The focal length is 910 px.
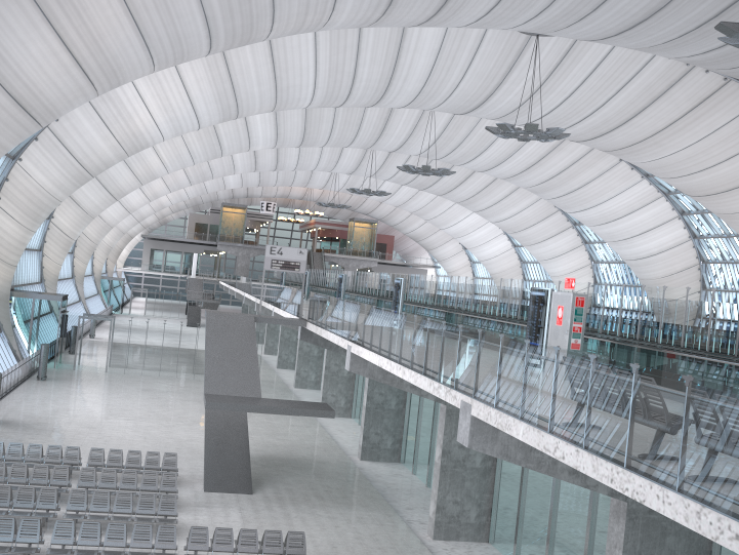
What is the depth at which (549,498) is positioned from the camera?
21.2 metres

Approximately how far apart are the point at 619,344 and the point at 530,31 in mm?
20321

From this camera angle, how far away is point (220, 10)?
91.9 ft

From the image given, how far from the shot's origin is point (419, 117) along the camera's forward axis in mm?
63986

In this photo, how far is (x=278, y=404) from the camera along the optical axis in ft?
83.8

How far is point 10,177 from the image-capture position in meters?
42.9

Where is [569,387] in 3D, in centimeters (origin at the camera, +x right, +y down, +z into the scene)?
(233, 128, 1068)

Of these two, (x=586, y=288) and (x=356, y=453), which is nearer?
(x=586, y=288)

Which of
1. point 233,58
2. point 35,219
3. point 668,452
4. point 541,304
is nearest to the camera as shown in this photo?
point 668,452

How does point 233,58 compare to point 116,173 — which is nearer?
point 233,58

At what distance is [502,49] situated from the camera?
148 ft

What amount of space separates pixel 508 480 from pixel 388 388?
431 inches

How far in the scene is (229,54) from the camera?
42733 mm

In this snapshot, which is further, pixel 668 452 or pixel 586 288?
pixel 586 288

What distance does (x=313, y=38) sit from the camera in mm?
43016

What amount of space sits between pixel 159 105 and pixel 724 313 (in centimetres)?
3244

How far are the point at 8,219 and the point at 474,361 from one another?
3618 centimetres

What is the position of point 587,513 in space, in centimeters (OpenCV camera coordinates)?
(461, 498, 1931)

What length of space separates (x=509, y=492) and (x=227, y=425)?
10778 millimetres

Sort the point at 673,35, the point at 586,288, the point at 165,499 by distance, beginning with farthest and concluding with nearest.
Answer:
the point at 673,35 → the point at 586,288 → the point at 165,499

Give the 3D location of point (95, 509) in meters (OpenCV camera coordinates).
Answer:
(-6.59, 5.57, 21.76)

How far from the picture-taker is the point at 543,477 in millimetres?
21684

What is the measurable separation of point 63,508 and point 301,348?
101ft
